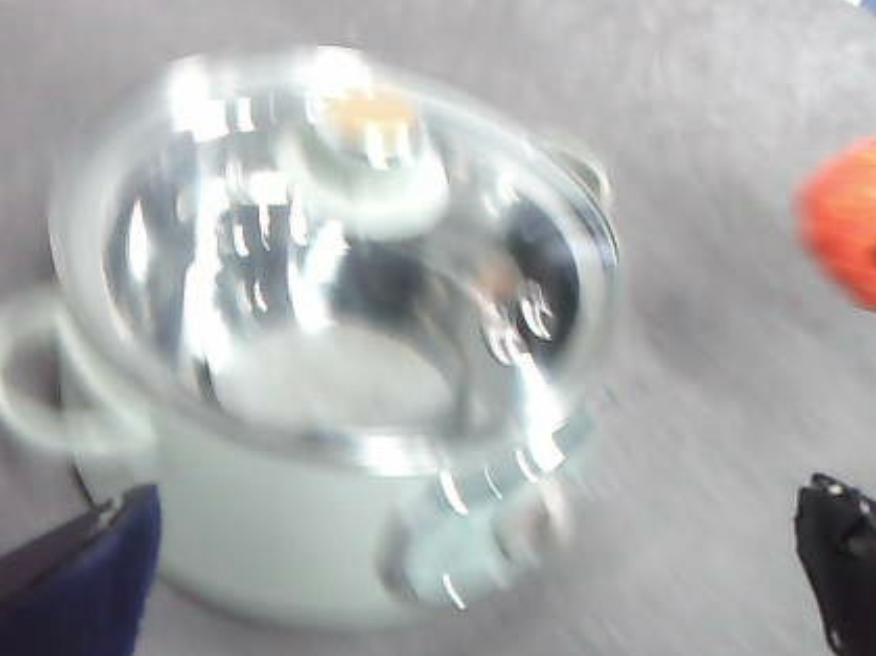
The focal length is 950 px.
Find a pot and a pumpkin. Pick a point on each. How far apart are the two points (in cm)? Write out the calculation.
Pot: pixel (304, 446), depth ≈ 32.7 cm
Pumpkin: pixel (866, 224), depth ≈ 42.0 cm
Offset across the image ≈ 24.6 cm
Depth offset = 42.0 - 32.7 = 9.3 cm
Distance = sqrt(offset across the image^2 + depth offset^2) = sqrt(24.6^2 + 9.3^2) = 26.3 cm
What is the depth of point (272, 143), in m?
0.46
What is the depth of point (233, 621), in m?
0.42
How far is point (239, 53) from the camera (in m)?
0.73
